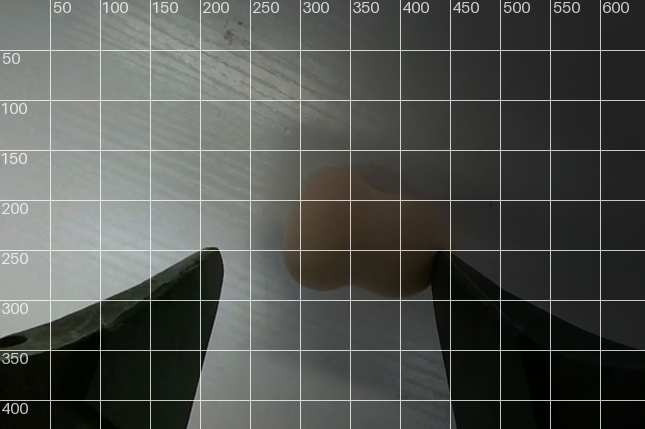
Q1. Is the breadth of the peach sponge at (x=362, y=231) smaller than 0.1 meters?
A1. yes

